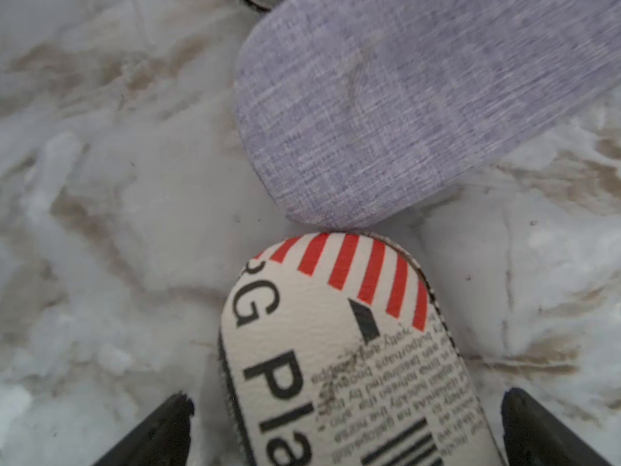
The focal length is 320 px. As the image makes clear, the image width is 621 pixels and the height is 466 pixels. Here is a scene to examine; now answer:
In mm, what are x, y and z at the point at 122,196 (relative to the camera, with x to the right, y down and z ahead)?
(-62, -12, 116)

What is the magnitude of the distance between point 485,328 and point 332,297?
0.06 meters

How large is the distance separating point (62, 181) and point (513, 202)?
0.504 ft

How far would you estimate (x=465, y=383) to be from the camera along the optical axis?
0.08 meters

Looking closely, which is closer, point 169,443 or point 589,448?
point 589,448

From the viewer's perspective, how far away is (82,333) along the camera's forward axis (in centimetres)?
11.4

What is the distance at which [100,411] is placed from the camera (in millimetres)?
112

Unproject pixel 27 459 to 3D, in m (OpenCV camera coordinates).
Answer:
(-0.088, 0.067, 0.113)

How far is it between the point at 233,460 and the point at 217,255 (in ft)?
0.20

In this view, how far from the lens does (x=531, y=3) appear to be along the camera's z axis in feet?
0.25

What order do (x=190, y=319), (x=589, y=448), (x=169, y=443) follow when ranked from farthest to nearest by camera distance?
(x=190, y=319), (x=169, y=443), (x=589, y=448)

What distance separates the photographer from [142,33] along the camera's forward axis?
11.9 cm

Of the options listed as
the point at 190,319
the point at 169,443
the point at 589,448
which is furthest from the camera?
the point at 190,319

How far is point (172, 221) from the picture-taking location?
0.11m

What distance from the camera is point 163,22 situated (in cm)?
11.9

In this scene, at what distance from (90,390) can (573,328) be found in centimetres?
15.9

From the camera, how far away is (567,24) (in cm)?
7.7

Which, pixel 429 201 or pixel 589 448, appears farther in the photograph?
pixel 429 201

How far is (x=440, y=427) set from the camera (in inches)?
2.96

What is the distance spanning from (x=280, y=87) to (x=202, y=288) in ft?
0.21

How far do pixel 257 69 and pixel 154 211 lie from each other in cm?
5.9

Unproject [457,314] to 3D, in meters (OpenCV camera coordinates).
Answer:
(0.049, 0.026, 0.103)
